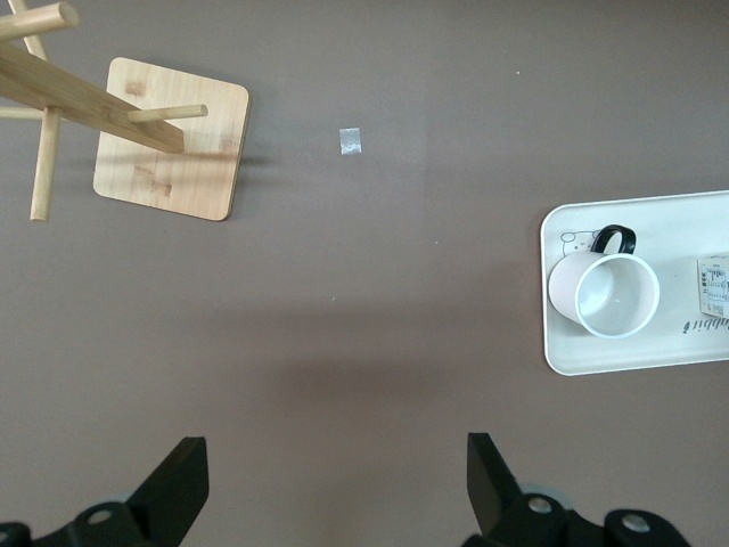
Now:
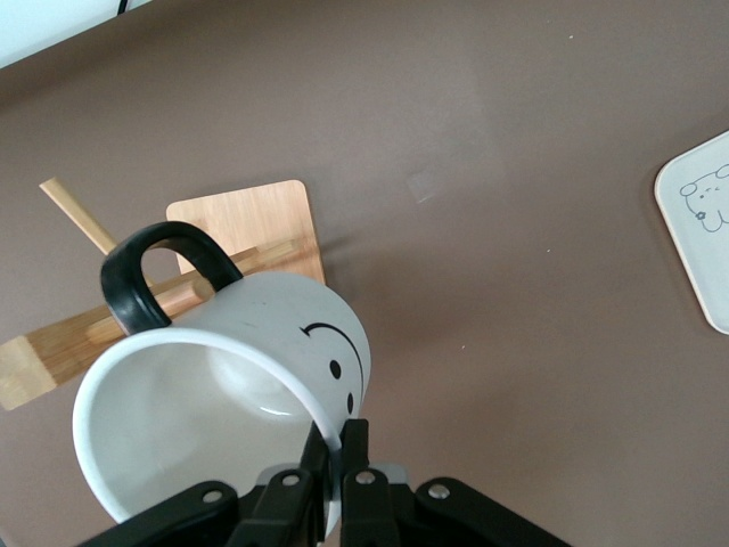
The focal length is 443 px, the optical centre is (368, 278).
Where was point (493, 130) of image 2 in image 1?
[429, 119]
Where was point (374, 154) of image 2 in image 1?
[321, 95]
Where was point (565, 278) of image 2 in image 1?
[443, 272]
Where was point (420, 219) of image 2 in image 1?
[339, 169]
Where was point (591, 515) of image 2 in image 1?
[390, 498]
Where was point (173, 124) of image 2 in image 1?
out of view
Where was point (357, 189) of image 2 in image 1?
[294, 119]
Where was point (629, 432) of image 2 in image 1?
[448, 432]
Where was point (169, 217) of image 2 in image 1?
[111, 68]
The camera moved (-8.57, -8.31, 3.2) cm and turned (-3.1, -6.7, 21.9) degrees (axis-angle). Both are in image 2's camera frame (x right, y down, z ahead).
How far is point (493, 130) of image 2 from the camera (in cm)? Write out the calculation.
Same point in image 1: (429, 119)
Lens distortion: small
With the camera's turn undone = (429, 119) rotated by (3.1, 6.7, -21.9) degrees = (412, 67)
Shift in x = 412 - 493 = -81 px
Pixels from centre = 412 - 368 = 44 px
Depth = (focal length * move right - pixels from centre * move ahead) / shift = (443 * (-8.57) - 44 * 3.2) / (-81) = (-3796.51 - 140.8) / (-81) = -3937.31 / (-81) = 48.6 cm
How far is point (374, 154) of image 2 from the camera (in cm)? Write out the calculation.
Same point in image 1: (321, 95)
Lens distortion: small
With the camera's turn undone = (321, 95) rotated by (3.1, 6.7, -21.9) degrees = (301, 91)
Shift in x = 301 - 374 = -73 px
Pixels from centre = 301 - 368 = -67 px
Depth = (focal length * move right - pixels from centre * move ahead) / shift = (443 * (-8.57) - (-67) * 3.2) / (-73) = (-3796.51 - (-214.4)) / (-73) = -3582.11 / (-73) = 49.1 cm
